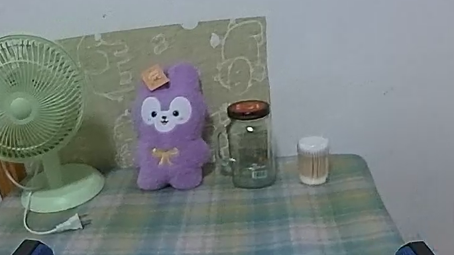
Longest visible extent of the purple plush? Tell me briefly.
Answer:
About 21.6 cm.
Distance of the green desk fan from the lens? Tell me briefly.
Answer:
57.4 cm, roughly.
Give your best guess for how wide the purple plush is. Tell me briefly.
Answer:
About 12.1 cm.
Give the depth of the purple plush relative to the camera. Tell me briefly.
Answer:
Depth: 70.4 cm.
